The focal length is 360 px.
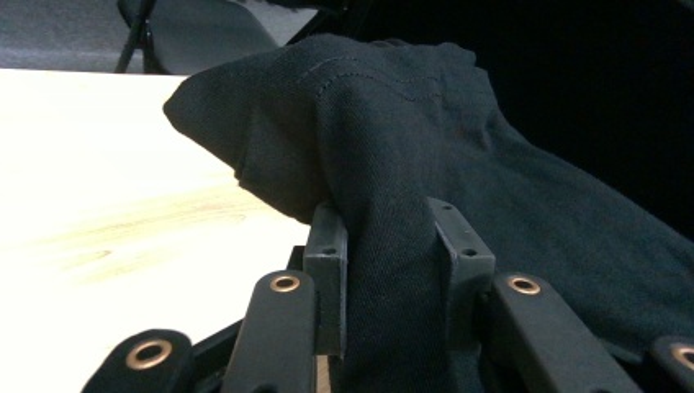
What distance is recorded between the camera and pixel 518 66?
1007 millimetres

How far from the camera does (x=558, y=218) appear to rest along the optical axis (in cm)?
14.5

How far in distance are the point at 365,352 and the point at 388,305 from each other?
0.011 metres

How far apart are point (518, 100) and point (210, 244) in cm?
102.0

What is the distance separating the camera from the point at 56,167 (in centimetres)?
24.9

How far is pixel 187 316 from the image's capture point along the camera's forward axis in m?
0.225

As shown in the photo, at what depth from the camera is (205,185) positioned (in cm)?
29.7

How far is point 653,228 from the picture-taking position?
13.1cm

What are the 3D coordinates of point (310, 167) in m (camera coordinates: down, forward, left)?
(-0.008, 0.103, 0.010)

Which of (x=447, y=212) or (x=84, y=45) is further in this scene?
(x=84, y=45)

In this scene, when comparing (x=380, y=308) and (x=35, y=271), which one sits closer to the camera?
(x=380, y=308)

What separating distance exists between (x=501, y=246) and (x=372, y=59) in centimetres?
8.8

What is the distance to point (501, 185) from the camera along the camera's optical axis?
164mm

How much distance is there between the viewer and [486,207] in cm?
15.8

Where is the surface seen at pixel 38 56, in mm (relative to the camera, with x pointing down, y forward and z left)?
(-450, 1135, 990)

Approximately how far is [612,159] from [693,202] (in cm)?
18.0

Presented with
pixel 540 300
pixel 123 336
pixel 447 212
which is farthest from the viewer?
pixel 123 336
